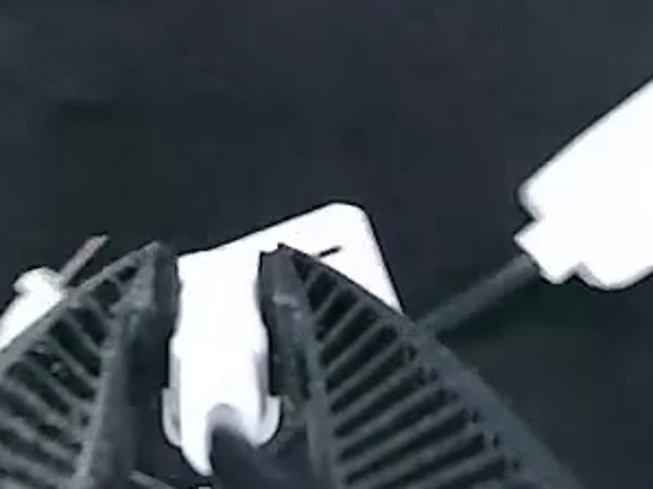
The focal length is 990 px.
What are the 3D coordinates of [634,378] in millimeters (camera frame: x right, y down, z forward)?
(66, 28, 221)

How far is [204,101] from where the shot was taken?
0.226 metres

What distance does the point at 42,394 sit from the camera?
10.5cm

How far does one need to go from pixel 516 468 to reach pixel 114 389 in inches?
1.64

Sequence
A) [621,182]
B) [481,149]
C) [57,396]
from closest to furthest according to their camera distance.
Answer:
[57,396], [621,182], [481,149]

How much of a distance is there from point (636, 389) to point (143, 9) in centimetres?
13.9

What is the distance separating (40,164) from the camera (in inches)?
8.81

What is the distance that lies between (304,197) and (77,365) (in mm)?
119

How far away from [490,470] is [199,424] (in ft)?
0.128

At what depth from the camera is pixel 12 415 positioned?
0.101 meters

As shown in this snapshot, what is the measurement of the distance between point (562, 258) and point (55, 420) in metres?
0.132

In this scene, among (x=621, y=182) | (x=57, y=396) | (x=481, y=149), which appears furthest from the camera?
(x=481, y=149)

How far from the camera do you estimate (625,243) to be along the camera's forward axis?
205 mm

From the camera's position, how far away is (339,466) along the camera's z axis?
97mm

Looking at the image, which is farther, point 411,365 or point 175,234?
point 175,234

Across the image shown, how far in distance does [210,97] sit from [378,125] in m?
0.039

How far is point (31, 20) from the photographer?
0.227 m

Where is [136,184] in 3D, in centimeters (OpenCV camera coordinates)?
(-4.3, -1.4, 22.4)

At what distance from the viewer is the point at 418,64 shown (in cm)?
22.7

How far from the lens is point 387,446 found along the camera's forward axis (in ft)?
0.324

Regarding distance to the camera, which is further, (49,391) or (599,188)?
(599,188)

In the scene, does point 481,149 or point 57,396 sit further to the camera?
point 481,149

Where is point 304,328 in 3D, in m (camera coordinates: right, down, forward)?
(-0.003, 0.010, 0.119)
